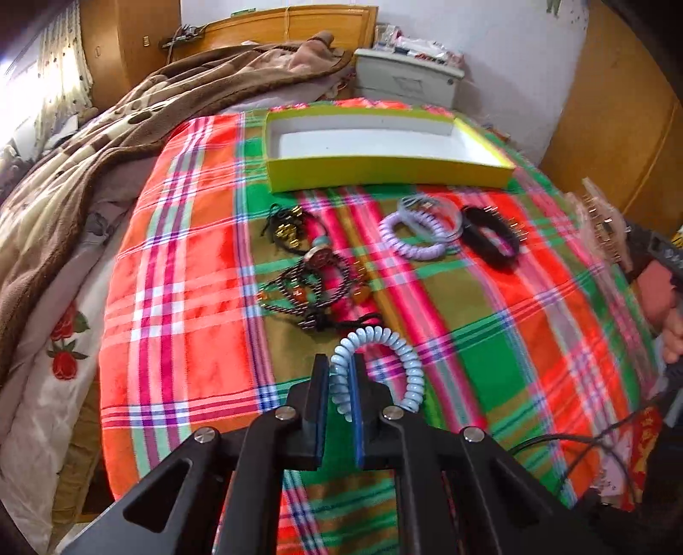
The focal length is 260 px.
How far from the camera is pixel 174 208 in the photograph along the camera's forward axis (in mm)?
203

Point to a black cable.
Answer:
(576, 437)

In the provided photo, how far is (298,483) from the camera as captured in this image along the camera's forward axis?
0.103 meters

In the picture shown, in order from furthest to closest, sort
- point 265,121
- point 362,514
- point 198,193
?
1. point 265,121
2. point 198,193
3. point 362,514

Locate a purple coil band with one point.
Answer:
(410, 248)

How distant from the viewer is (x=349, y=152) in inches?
10.44

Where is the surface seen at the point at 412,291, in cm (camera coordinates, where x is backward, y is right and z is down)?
(-17.0, 5.0, -0.1)

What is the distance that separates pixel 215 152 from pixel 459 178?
0.943 ft

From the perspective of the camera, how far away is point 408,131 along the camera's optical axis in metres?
0.321

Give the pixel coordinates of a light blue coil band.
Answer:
[410,368]

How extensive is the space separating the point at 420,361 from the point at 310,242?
4.38 inches

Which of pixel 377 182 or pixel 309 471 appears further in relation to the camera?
pixel 377 182

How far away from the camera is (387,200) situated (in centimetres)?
22.0

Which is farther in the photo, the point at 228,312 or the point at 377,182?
the point at 377,182

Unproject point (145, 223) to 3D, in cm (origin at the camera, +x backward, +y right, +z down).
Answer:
(-19.1, -17.9, -6.5)

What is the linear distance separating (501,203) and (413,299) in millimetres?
188

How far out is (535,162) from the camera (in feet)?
3.431

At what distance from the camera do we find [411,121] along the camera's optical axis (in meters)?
0.312

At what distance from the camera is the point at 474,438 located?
0.059m

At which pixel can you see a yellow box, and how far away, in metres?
(384, 174), 0.224 metres

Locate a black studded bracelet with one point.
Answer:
(490, 239)

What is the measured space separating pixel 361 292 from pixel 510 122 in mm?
1500

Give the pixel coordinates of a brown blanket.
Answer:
[85, 141]
